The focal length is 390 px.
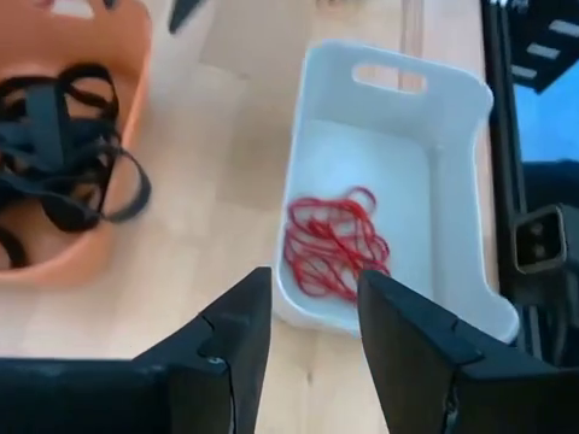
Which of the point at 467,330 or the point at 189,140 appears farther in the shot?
the point at 189,140

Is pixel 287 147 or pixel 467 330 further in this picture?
pixel 287 147

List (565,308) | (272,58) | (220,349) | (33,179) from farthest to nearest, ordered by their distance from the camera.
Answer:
1. (272,58)
2. (565,308)
3. (33,179)
4. (220,349)

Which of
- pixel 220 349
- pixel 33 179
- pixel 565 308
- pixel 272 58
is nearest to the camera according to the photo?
pixel 220 349

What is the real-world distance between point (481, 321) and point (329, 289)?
0.320ft

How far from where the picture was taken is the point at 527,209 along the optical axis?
350mm

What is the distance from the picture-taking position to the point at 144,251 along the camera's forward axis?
269 mm

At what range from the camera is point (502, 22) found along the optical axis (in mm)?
449

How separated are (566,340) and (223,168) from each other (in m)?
0.28

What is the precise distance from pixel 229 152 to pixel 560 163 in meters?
0.61

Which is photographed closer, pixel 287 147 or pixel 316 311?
pixel 316 311

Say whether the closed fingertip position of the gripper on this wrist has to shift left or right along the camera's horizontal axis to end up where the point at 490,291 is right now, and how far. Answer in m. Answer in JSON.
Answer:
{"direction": "right", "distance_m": 0.118}

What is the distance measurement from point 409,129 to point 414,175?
0.132 feet

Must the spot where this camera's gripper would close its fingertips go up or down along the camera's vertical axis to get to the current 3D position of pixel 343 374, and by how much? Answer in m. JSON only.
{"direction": "down", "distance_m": 0.087}

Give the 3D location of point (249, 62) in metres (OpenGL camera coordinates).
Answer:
(-0.037, 0.141, -0.354)

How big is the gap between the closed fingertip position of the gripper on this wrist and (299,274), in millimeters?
174

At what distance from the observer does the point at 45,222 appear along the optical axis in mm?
258

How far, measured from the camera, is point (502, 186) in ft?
1.17

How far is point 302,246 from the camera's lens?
0.957 ft

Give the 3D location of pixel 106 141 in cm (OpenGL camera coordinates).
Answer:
(-13.1, 5.4, -27.2)

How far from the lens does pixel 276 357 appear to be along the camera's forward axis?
26.1cm

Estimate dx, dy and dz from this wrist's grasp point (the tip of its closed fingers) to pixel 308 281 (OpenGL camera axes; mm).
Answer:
(8, -26, -171)

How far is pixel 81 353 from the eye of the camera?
0.774ft

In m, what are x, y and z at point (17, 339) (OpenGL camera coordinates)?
(-0.169, -0.076, -0.231)

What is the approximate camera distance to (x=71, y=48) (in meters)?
0.29

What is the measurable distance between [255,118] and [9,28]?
193 mm

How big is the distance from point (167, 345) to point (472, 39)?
1.570ft
